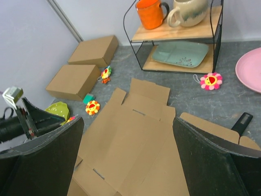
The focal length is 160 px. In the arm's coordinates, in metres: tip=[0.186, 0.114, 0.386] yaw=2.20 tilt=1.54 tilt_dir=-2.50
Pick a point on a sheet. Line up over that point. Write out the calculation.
Sheet: at (143, 138)
Where the gripper would land: (182, 186)
Gap right in the picture ~ -0.099 m
Gap up in the picture ~ 0.151 m
Picture right, in the arm's axes = (cos(yaw), sin(yaw)) = (cos(2.20), sin(2.20)) = (-0.589, 0.808)
Picture up, in the arm's axes = (-sin(yaw), cos(yaw)) = (-0.808, -0.589)
Move = gap right * picture right + gap up * picture up = -0.099 * (-0.589, 0.808) + 0.151 * (-0.808, -0.589) = (-0.064, -0.169) m
Goal = tip + move = (0.186, 0.114) + (-0.064, -0.169) = (0.122, -0.055) m
Distance to move = sqrt((-0.064)**2 + (-0.169)**2) = 0.181 m
Lined up before moving (within 0.02 m)? 0.181 >= 0.02, so no
